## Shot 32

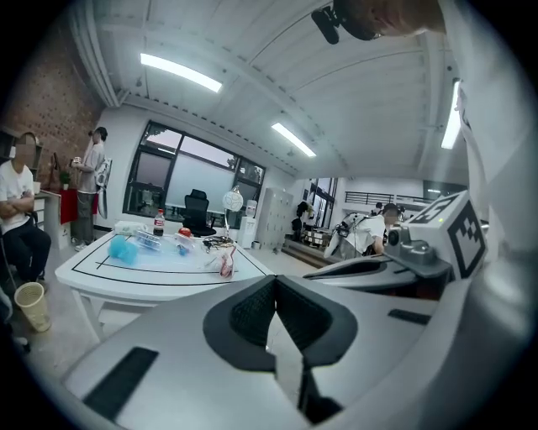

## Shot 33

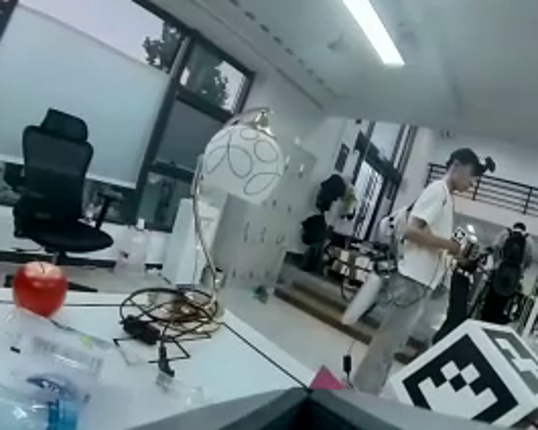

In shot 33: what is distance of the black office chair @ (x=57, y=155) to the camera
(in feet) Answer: 6.0ft
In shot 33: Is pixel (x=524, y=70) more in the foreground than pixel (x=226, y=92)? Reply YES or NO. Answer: YES
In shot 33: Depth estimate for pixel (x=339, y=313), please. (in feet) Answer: 10.9ft
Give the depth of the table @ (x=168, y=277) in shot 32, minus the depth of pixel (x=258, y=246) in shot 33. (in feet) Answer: -10.7ft
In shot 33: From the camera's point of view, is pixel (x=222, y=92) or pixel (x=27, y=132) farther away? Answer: pixel (x=222, y=92)
